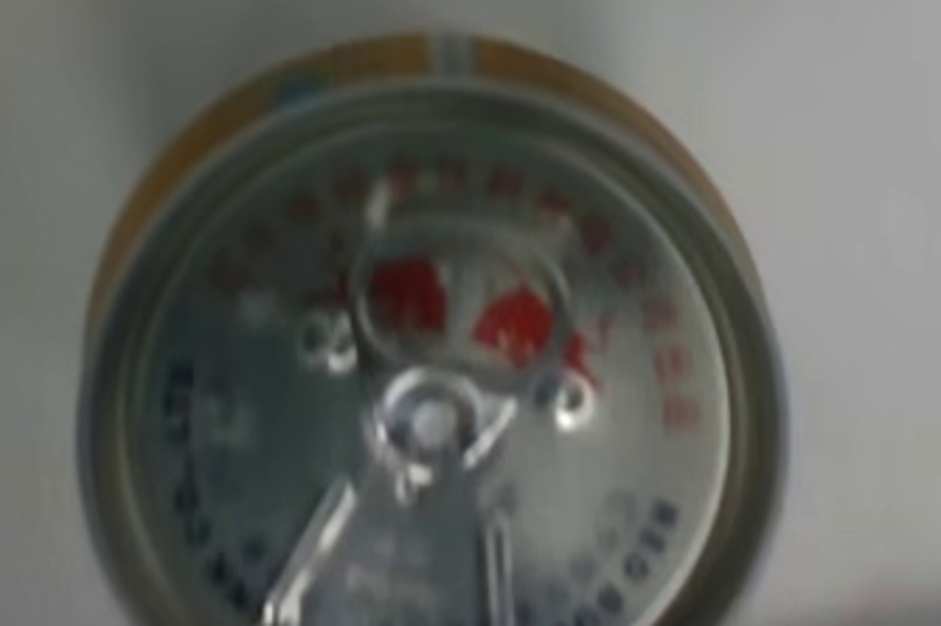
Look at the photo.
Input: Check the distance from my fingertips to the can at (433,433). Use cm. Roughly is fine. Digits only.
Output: 2
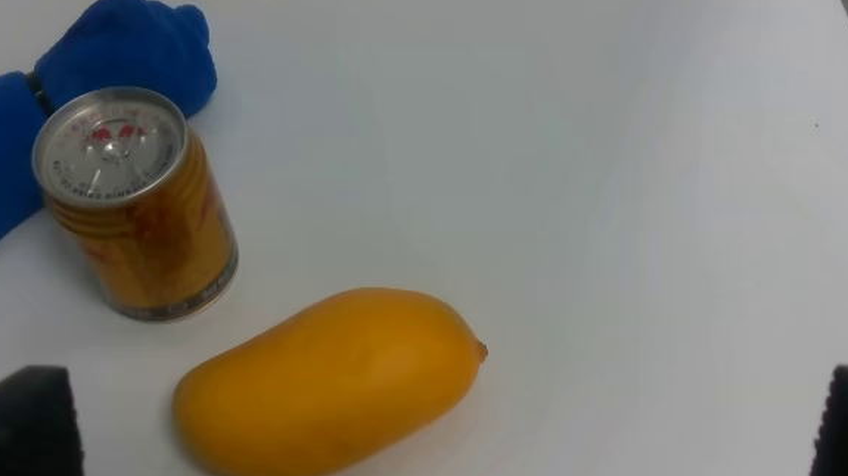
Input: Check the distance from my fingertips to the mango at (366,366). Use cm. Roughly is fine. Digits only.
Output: 23
